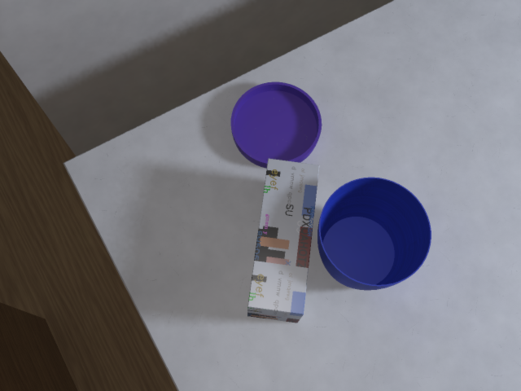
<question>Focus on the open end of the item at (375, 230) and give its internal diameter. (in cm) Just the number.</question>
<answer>14</answer>
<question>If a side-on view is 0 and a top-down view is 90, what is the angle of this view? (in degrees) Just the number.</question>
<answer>71</answer>
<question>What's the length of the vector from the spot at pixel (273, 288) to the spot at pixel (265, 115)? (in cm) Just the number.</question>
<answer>29</answer>
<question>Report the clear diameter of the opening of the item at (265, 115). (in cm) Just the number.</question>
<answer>13</answer>
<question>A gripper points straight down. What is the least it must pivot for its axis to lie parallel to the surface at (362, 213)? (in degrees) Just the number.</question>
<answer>14</answer>
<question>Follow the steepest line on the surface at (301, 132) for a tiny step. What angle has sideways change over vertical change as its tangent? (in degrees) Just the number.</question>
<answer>90</answer>
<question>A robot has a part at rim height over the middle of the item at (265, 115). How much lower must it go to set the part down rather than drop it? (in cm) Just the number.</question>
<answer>2</answer>
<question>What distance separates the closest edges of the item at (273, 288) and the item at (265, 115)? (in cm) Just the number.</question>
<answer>2</answer>
